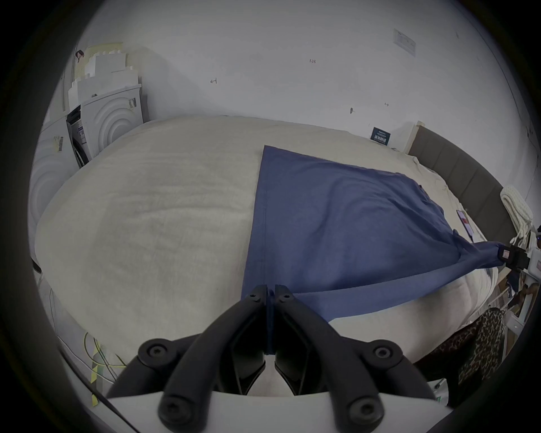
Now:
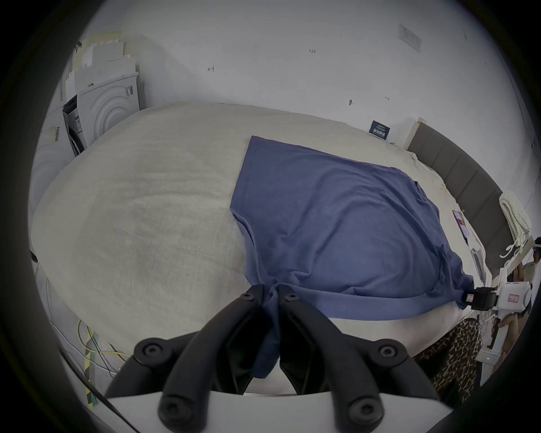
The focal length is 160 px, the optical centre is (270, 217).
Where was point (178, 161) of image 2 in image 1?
[192, 174]
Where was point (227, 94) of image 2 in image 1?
[230, 106]
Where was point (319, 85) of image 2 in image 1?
[320, 94]
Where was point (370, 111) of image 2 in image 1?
[371, 118]
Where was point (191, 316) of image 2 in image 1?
hidden
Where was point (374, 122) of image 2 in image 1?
[374, 128]
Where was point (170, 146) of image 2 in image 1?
[180, 158]
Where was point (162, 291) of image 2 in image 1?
[190, 308]
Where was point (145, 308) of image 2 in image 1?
[172, 326]
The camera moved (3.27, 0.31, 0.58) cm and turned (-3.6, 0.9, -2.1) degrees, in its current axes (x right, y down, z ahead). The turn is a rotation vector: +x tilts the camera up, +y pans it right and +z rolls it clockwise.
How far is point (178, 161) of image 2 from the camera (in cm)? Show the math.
Same point in image 1: (192, 174)
Lens distortion: too large to triangulate
Depth by eye: about 32.3 cm
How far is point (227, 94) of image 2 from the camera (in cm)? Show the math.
Same point in image 1: (230, 106)
Lens distortion: too large to triangulate
Depth by eye: about 87.3 cm
